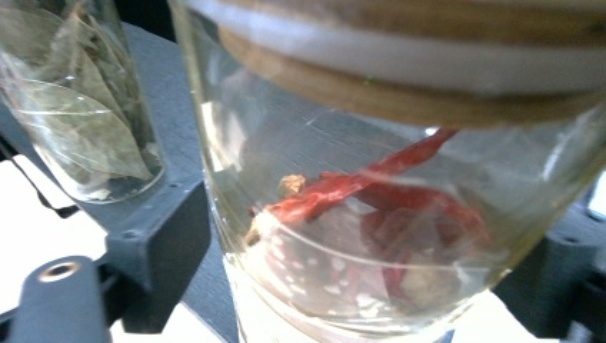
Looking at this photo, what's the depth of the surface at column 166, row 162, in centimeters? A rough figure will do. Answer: 23 cm.
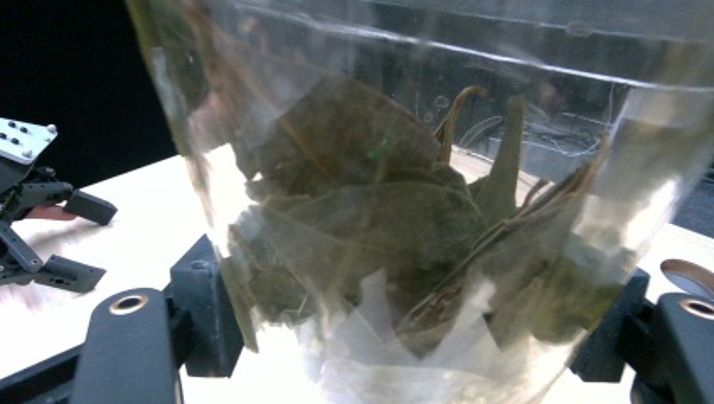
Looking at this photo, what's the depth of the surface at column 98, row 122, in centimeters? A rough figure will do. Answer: 102 cm.
